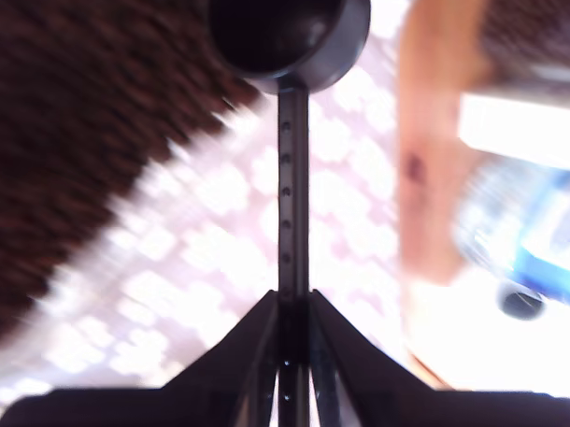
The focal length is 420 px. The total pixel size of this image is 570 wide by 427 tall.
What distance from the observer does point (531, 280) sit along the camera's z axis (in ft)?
1.517

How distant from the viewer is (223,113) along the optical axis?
0.649ft

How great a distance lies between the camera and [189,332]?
0.993ft

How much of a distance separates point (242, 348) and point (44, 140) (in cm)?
11.9

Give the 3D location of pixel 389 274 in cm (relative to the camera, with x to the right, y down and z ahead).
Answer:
(11.1, 6.5, 45.2)

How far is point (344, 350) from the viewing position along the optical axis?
0.092 m

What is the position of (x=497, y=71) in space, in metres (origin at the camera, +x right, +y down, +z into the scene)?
(0.218, -0.145, 0.435)

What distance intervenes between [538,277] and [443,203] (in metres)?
0.124

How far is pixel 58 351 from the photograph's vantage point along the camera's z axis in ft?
0.796

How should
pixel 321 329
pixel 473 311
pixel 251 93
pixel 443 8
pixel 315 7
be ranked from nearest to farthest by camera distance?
pixel 321 329
pixel 315 7
pixel 251 93
pixel 443 8
pixel 473 311

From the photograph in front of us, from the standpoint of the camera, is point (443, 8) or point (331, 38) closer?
point (331, 38)

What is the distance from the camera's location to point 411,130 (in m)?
0.386

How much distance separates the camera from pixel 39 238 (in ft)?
0.562

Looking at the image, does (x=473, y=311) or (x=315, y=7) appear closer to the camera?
(x=315, y=7)

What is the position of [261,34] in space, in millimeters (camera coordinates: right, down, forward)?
(-7, -55, 131)

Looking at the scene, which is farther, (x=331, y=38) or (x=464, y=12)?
(x=464, y=12)

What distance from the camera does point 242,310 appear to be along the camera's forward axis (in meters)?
0.330

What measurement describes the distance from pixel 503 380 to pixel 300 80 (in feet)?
2.133

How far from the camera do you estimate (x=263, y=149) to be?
0.284 m

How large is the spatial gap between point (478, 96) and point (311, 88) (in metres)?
0.346

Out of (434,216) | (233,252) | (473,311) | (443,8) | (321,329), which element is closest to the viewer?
(321,329)

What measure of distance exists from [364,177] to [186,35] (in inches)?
8.72

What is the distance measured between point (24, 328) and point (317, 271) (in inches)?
9.28
